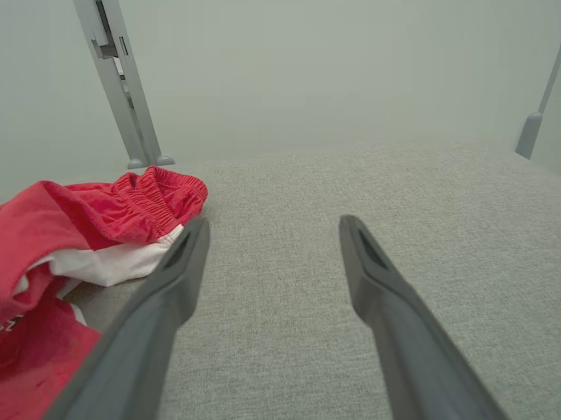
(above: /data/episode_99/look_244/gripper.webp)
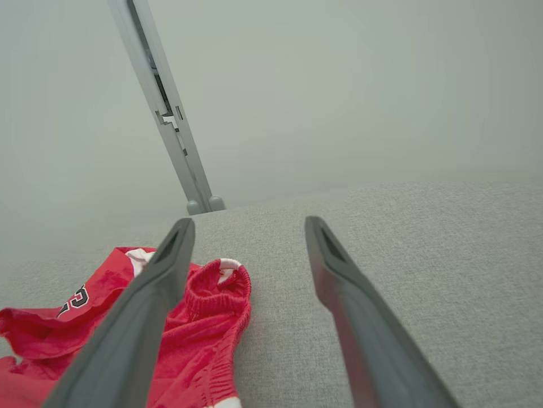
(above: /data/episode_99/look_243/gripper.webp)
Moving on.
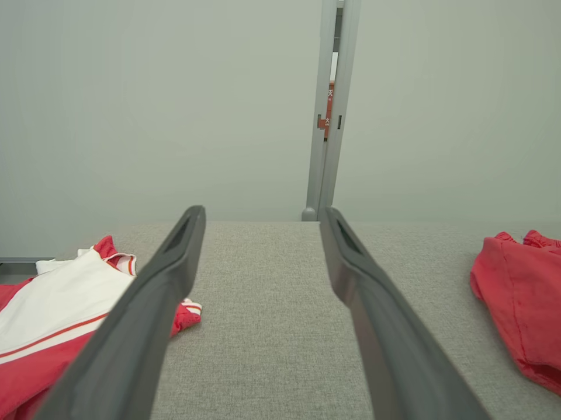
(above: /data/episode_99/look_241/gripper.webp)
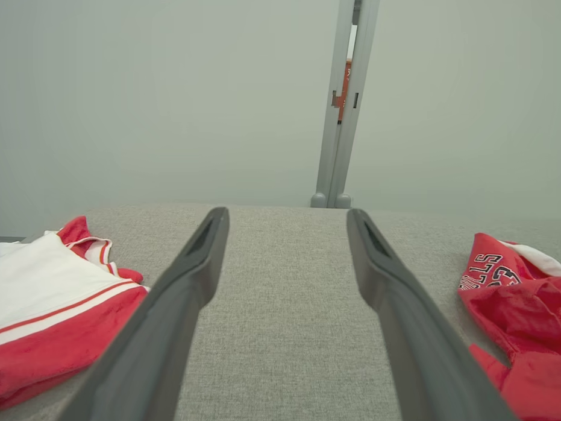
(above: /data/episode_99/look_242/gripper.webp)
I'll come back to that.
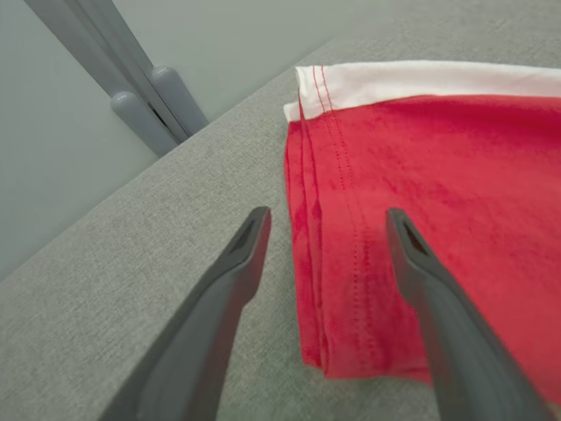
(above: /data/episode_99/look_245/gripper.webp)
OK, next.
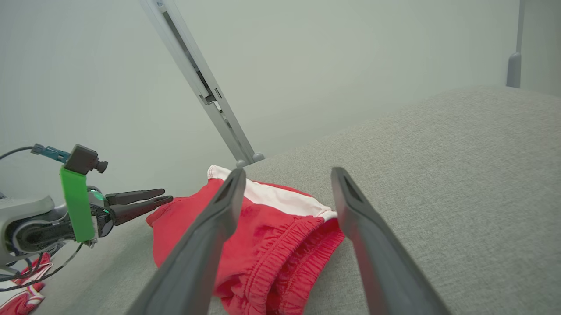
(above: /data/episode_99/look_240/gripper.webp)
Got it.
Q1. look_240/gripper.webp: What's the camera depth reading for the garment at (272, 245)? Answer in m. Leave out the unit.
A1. 0.160

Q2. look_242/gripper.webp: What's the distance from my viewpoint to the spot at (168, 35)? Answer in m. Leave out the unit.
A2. 0.588

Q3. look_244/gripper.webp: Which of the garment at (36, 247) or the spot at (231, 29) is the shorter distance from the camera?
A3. garment at (36, 247)

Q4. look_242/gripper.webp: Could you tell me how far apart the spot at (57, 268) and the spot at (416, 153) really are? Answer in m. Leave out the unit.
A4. 0.755

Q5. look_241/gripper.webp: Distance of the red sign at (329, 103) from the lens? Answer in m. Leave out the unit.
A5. 0.721

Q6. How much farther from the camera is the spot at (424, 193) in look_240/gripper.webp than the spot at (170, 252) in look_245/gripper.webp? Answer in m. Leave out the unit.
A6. 0.049

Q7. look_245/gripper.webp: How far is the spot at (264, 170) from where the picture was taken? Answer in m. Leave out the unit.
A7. 0.188

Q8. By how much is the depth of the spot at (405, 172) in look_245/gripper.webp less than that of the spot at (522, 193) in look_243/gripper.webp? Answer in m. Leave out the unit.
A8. 0.201

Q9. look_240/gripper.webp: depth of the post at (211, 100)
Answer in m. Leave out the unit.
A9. 0.702

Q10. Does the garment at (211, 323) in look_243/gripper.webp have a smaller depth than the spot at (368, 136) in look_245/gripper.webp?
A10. Nope

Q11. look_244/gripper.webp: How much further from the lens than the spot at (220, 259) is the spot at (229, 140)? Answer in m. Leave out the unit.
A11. 0.494

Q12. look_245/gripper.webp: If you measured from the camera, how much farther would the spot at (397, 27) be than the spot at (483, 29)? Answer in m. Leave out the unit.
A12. 0.035

